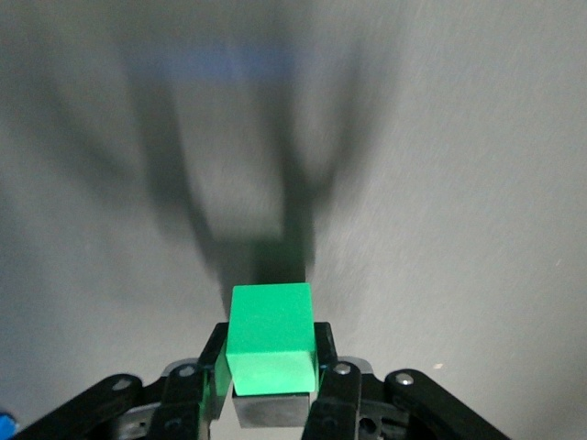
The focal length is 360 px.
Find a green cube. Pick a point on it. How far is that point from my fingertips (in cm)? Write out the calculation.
Where the fingertips would meet: pixel (274, 358), depth: about 16.4 cm
Green cube: pixel (271, 339), depth: about 13.7 cm
Ahead = object depth - fingertip depth = 13.7 - 16.4 = -2.7 cm
Right of the fingertips: about 0.1 cm
Down from the fingertips: about -1.7 cm
Distance = sqrt(ahead^2 + right^2 + down^2) = sqrt((-2.7)^2 + 0.1^2 + (-1.7)^2) = 3.2 cm
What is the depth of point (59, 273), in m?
0.175
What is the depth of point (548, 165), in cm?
13.9
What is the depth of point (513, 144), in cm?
13.4
